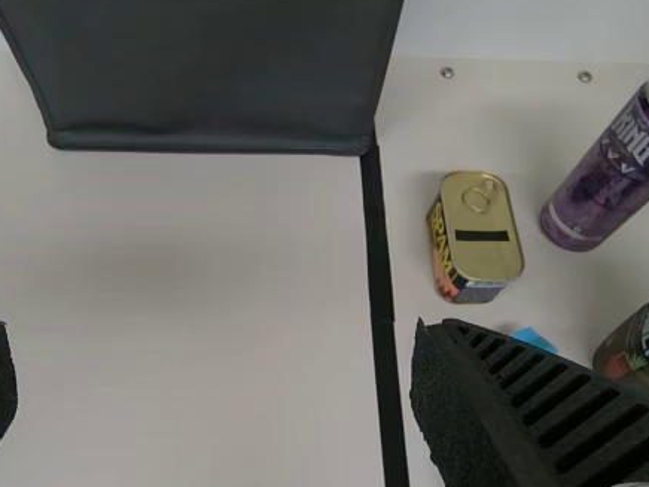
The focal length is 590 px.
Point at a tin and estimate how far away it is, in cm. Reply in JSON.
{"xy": [478, 249], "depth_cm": 45.1}
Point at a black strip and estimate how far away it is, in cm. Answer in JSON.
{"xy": [378, 252], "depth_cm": 50.2}
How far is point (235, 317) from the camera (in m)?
0.473
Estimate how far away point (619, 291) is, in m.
0.493
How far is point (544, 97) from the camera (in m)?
0.583
